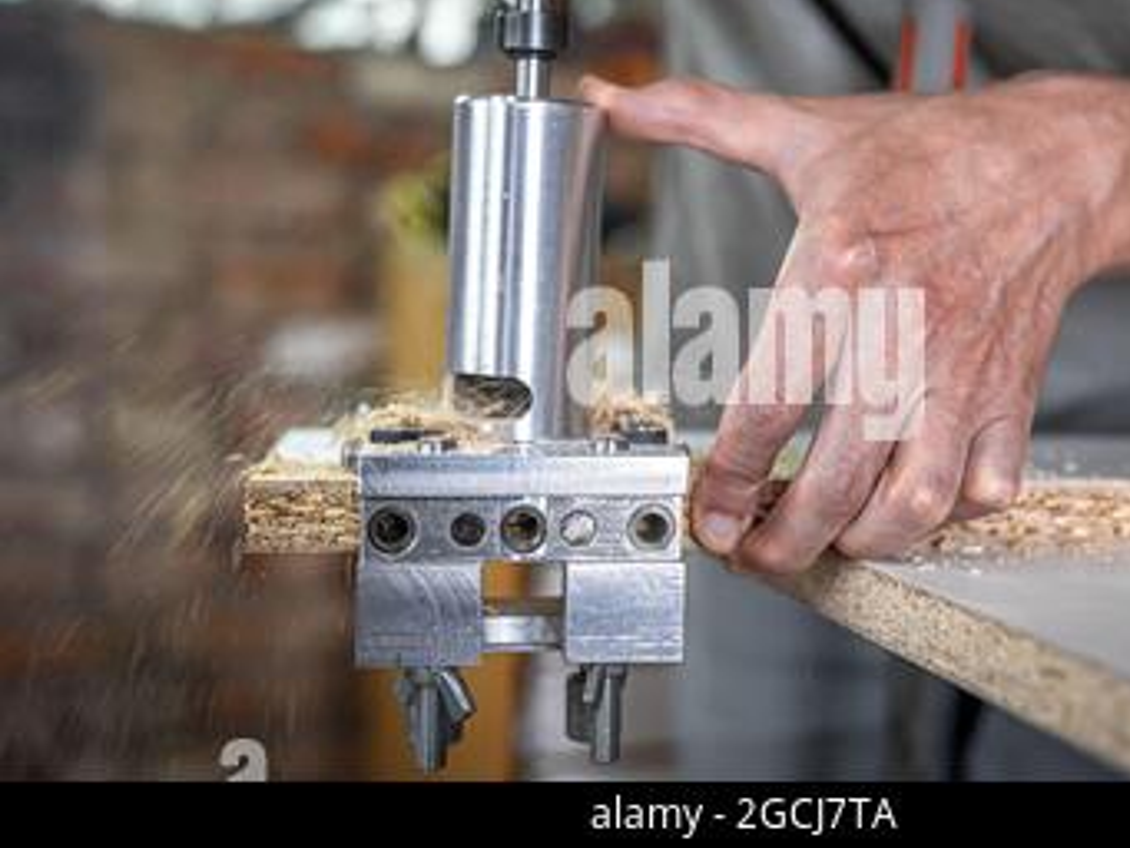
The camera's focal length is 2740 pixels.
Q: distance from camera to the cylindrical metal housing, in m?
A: About 0.665 m from the camera.
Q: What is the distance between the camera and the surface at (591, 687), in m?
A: I'd say 0.672 m.
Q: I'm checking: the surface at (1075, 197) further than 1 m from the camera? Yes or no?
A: No
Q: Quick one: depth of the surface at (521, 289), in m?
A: I'd estimate 0.665 m.
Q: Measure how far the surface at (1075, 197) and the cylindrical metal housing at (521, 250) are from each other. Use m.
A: 0.173 m
